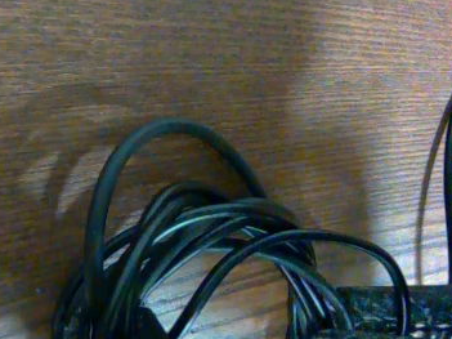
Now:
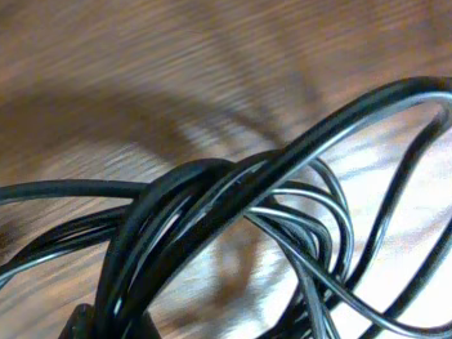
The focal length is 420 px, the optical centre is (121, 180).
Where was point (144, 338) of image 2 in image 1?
on the gripper
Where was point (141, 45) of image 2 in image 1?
[44, 161]
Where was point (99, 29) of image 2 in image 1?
[2, 135]
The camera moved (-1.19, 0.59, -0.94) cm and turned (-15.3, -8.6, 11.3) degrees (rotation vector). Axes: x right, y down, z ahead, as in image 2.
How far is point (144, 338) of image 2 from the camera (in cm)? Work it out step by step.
Same point in image 1: it moves with the camera, so can't triangulate
Estimated depth ≈ 7.5 cm
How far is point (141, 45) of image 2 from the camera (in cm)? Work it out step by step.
Same point in image 1: (44, 161)
Lens distortion: small
Without the rotation = (44, 161) rotated by (15.3, 8.6, -11.3) degrees = (92, 56)
Parallax in x = 92 - 141 = -49 px
Pixels from centre = 92 - 121 = -29 px
Depth = (focal length × move right - pixels from centre × move ahead) / parallax = (420 × (-1.19) - (-29) × (-0.94)) / (-49) = (-499.8 - 27.26) / (-49) = -527.06 / (-49) = 10.8 cm
